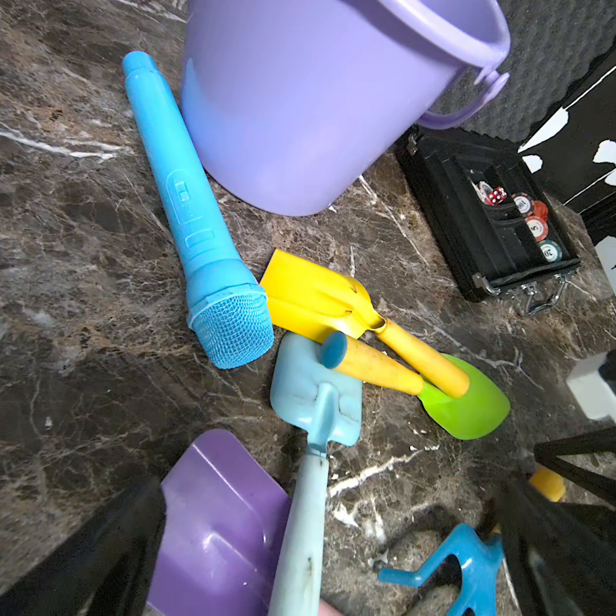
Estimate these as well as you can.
How far away along the pointing direction is the yellow scoop at (318, 302) from the gripper fingertips, in centimeters?
16.6
how much do we shift the wrist sideways to center the fingers on the yellow scoop at (318, 302)
I need it in centimeters. Count right as positive.
-0.7
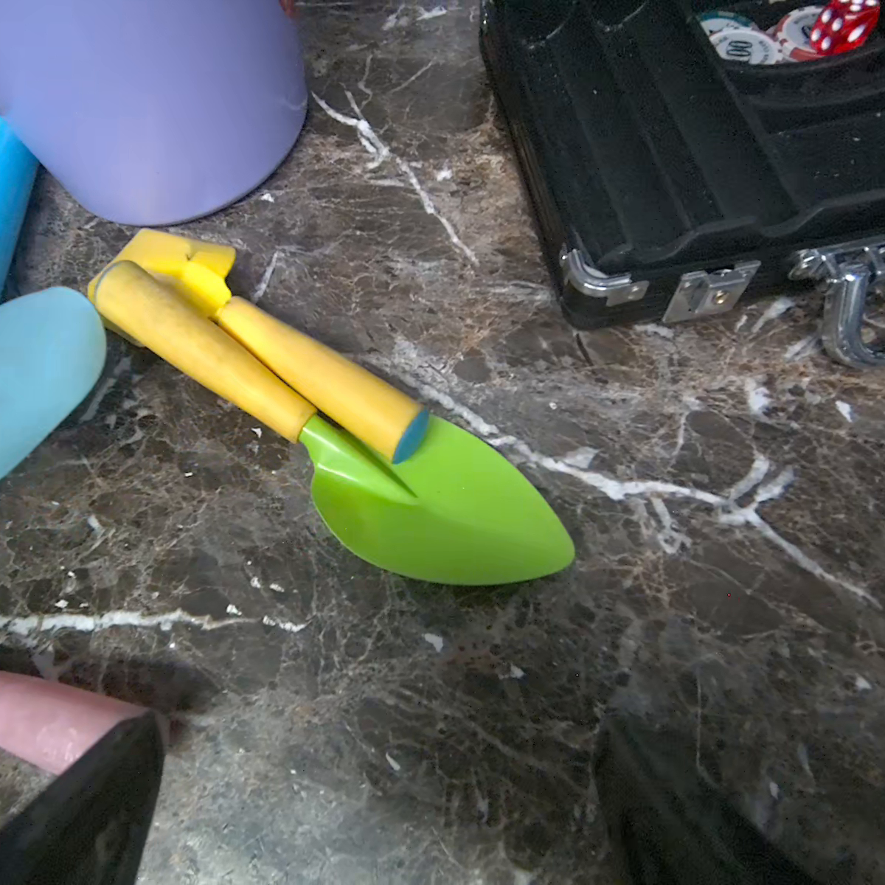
How far away along the pointing direction is the wooden handle at (135, 299) from the gripper fingertips, in centimeters?
16.0
how much do we shift the wrist sideways to center the fingers on the green trowel
I need it in centimeters. Positive means right.
2.7
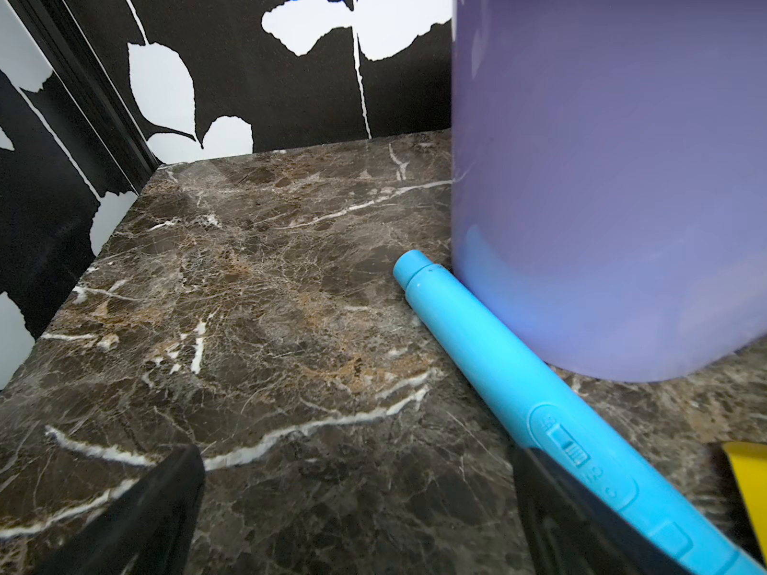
How far away along the pointing direction is the purple scoop from the gripper fingertips, in centimeters?
2.9
how much do we shift the wrist sideways to center the fingers on the purple scoop
I need it in centimeters. Positive means right.
7.3
